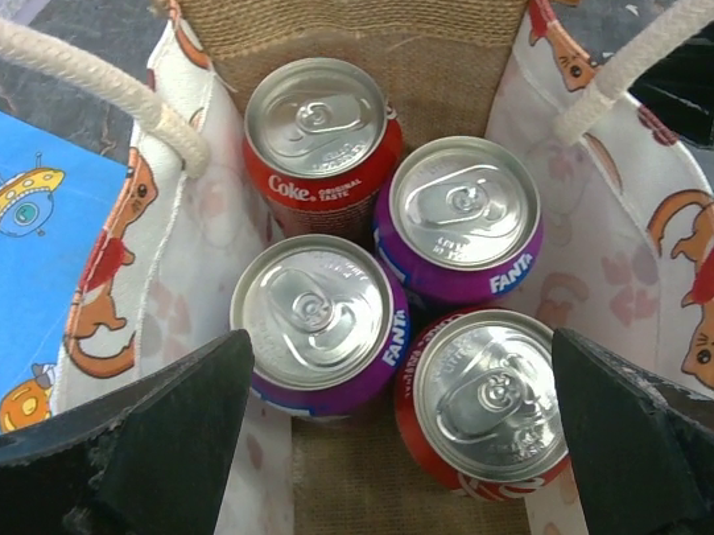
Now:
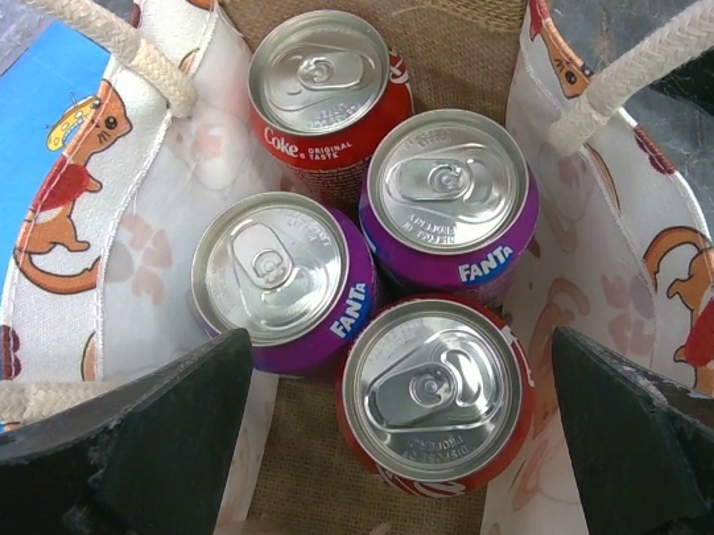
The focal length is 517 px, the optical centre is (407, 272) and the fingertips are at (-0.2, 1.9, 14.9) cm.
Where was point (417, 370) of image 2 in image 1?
[482, 378]
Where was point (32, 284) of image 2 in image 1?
[80, 372]
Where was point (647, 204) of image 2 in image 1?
[649, 177]
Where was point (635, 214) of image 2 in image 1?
[638, 189]
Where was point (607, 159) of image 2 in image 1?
[608, 143]
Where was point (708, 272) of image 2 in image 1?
[711, 224]
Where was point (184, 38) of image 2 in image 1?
[190, 99]
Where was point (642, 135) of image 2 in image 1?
[646, 113]
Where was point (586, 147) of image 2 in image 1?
[585, 136]
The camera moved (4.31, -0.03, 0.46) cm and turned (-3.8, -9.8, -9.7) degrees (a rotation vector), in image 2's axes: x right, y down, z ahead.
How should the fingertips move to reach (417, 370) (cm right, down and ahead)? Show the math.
Same point in image 1: (482, 378)
Lens distortion: small
With the camera's turn undone = (482, 378) rotated by (3.8, 9.8, 9.7) degrees = (557, 365)
Parallax in x = 557 - 417 = 140 px
Pixels from centre = 557 - 407 = 150 px
Depth = (focal length * move right - pixels from centre * move ahead) / parallax = (517 * 4.31 - 150 * 0.46) / 140 = (2228.27 - 69) / 140 = 2159.27 / 140 = 15.4 cm
Right of the camera = (x - centre x) * depth / focal length = (417 - 407) * 15.4 / 517 = 0.3 cm
Down from the camera = (y - centre y) * depth / focal length = (370 - 272) * 15.4 / 517 = 2.9 cm
From the fingertips = (right, down, depth) - fingertips = (0.3, 2.9, 15.4) - (-0.2, 1.9, 14.9) = (0.5, 1.0, 0.5) cm
Between the fingers? maybe
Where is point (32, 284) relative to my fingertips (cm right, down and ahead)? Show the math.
Same point in image 1: (80, 372)
Lens distortion: small
With the camera's turn undone = (80, 372) rotated by (3.8, 9.8, 9.7) degrees = (186, 286)
Parallax in x = 186 - 32 = 154 px
Pixels from centre = 186 - 407 = -221 px
Depth = (focal length * move right - pixels from centre * move ahead) / parallax = (517 * 4.31 - (-221) * 0.46) / 154 = (2228.27 - (-101.66)) / 154 = 2329.93 / 154 = 15.1 cm
Right of the camera ~ -11.1 cm
Down from the camera ~ 0.4 cm
From the fingertips = (right, down, depth) - fingertips = (-11.1, 0.4, 15.1) - (-0.2, 1.9, 14.9) = (-10.9, -1.5, 0.2) cm
Between the fingers? no
